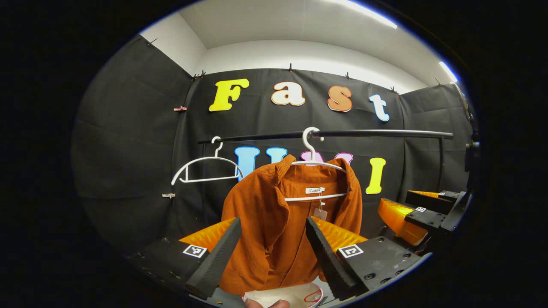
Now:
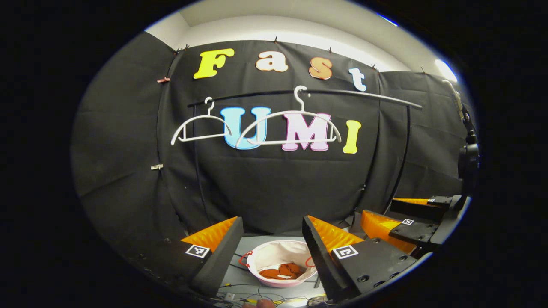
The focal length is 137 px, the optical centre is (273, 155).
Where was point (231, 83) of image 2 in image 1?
[246, 118]
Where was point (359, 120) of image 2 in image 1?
[383, 156]
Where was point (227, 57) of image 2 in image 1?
[242, 88]
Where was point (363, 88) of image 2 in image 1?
[386, 117]
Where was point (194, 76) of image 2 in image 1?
[209, 108]
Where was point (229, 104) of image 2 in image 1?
[243, 143]
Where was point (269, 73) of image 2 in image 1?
[285, 108]
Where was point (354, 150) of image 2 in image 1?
[378, 190]
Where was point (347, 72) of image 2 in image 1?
[368, 100]
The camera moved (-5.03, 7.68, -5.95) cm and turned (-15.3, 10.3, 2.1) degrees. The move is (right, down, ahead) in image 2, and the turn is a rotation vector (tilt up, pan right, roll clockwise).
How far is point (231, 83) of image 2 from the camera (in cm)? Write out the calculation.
Same point in image 1: (246, 118)
Lens distortion: too large to triangulate
Estimated depth ≈ 78.0 cm
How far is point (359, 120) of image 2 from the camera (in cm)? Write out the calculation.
Same point in image 1: (383, 156)
Lens distortion: too large to triangulate
Estimated depth ≈ 97.3 cm
